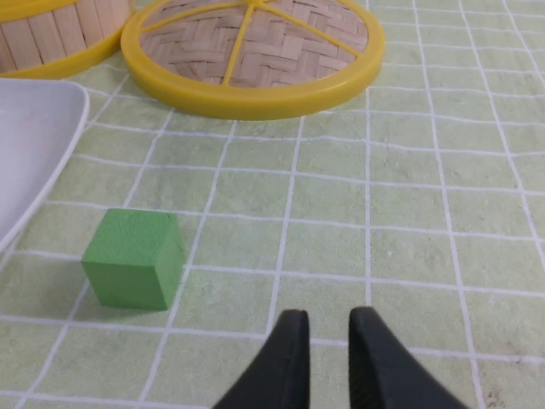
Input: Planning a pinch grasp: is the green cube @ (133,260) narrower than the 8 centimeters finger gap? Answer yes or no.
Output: Yes.
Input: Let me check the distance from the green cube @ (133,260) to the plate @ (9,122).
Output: The vector from the green cube @ (133,260) to the plate @ (9,122) has a length of 19.2 centimeters.
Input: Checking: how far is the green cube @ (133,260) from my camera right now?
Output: In this image, the depth of the green cube @ (133,260) is roughly 23.2 centimeters.
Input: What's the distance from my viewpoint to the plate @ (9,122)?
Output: Looking through the camera, the plate @ (9,122) is about 35.3 centimeters away.
